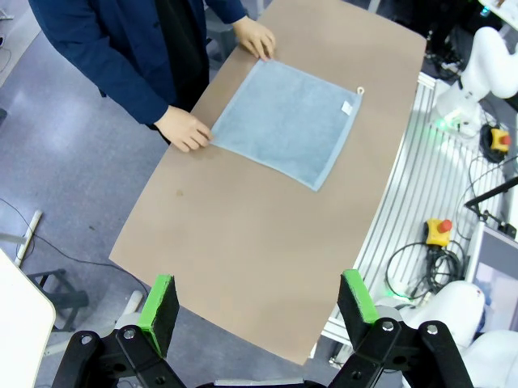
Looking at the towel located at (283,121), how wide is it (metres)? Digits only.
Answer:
0.354
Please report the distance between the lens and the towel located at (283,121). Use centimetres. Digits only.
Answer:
81.3
